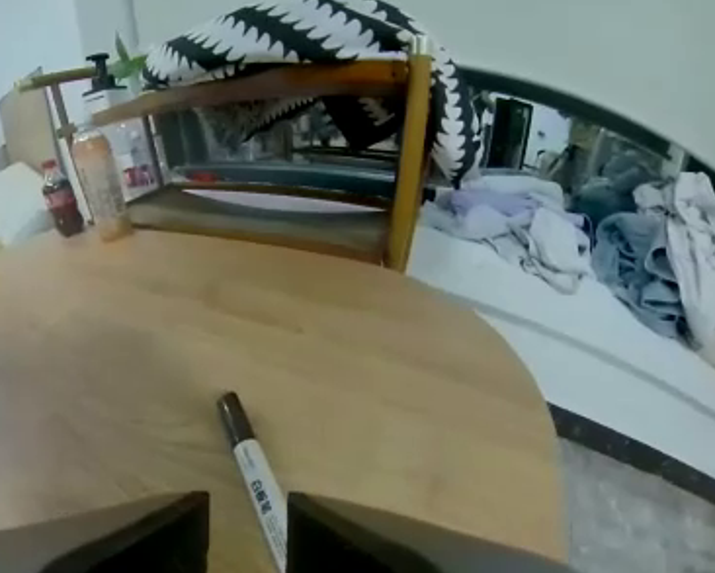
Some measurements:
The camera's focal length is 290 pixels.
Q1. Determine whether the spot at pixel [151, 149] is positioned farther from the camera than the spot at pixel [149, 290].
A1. Yes

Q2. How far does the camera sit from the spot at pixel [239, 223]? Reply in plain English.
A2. The depth is 21.7 inches.

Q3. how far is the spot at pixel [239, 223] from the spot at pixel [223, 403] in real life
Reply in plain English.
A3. About 17.9 inches apart.

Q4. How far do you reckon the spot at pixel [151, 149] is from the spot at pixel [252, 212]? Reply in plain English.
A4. Around 16.4 inches.

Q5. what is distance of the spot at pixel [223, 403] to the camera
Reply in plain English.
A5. Around 6.6 inches.

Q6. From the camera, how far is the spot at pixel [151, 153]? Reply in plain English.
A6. 28.1 inches.

